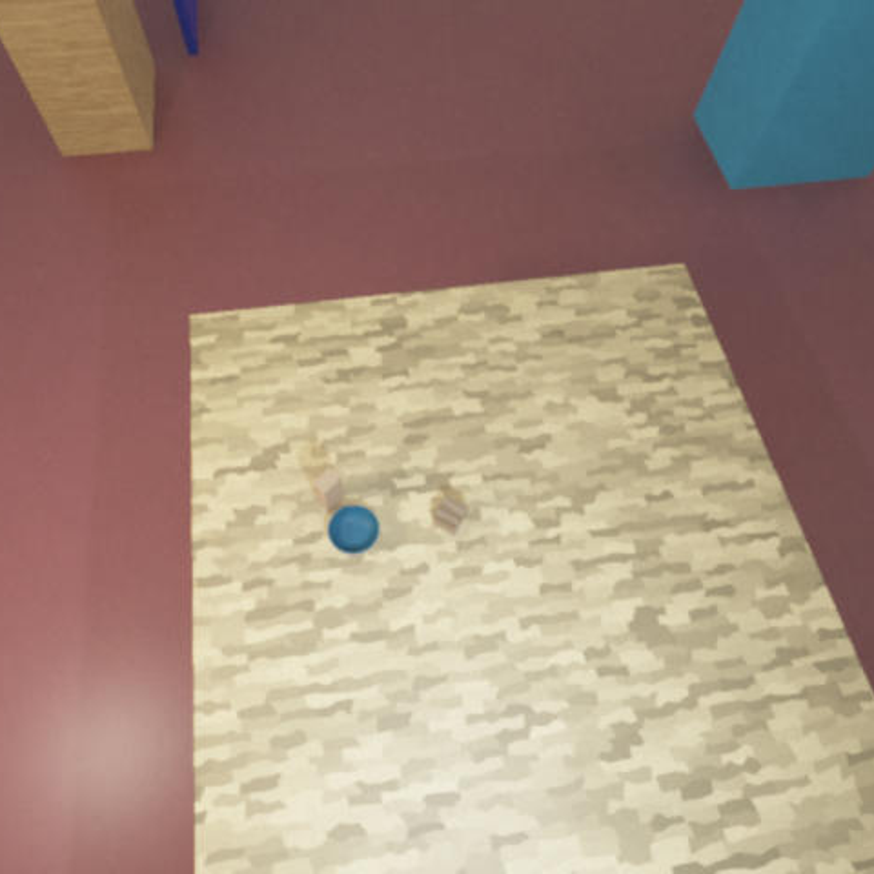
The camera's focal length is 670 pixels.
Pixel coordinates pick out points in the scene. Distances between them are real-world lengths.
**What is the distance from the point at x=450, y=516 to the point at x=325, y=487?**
210 mm

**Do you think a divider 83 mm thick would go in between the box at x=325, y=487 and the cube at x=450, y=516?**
yes

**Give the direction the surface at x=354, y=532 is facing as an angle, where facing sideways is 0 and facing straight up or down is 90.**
90 deg

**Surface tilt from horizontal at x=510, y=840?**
0 deg

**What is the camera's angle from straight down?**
28 deg

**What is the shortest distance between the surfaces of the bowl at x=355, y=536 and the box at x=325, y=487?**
15 mm

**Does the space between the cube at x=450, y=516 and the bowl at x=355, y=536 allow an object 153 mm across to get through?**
no

